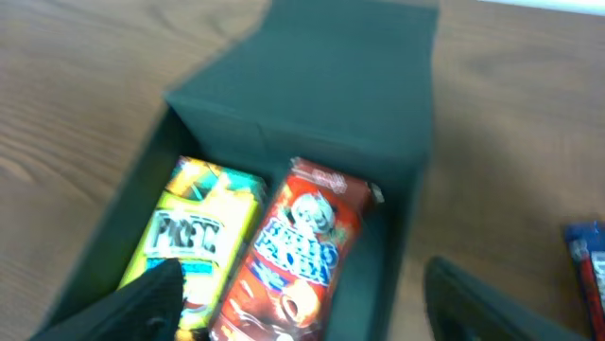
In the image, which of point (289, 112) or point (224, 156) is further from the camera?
point (224, 156)

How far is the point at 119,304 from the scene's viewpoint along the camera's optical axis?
6.7 centimetres

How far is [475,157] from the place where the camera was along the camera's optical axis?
0.281m

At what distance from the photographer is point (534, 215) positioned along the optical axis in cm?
25.7

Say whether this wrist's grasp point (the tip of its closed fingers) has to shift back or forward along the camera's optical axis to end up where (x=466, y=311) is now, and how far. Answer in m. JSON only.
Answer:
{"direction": "back", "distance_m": 0.026}

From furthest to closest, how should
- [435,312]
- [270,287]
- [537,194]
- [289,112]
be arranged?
[537,194] → [289,112] → [270,287] → [435,312]

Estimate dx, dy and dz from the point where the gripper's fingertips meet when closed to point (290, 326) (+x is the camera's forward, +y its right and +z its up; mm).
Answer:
(100, -6, -65)

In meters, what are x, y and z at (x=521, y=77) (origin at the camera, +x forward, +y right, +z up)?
(0.310, 0.227, 0.094)

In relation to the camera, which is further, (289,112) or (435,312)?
(289,112)

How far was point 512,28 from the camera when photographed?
1.100ft

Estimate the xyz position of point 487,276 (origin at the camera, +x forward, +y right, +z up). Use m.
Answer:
(0.242, 0.149, -0.085)

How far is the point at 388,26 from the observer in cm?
34.7

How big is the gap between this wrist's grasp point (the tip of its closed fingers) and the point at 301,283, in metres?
0.117

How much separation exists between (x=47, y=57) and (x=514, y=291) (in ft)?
1.807

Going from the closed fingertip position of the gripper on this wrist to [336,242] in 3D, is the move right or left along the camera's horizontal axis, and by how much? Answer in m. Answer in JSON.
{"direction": "right", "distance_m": 0.025}

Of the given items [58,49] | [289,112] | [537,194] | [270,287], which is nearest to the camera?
[270,287]

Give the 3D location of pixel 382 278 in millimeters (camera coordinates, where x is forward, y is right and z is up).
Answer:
(245, 66, -87)

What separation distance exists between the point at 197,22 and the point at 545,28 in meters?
0.400

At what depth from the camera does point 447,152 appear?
0.935 ft

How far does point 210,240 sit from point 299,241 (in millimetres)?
72

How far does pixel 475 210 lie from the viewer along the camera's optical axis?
26.2cm

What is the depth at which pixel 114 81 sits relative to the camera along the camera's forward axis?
0.351 metres

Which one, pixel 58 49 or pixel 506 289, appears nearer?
pixel 506 289

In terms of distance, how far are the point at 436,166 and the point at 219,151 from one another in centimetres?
19.8

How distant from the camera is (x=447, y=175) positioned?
27.6 cm

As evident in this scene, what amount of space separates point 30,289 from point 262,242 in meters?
0.222

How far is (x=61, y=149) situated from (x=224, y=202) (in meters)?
0.210
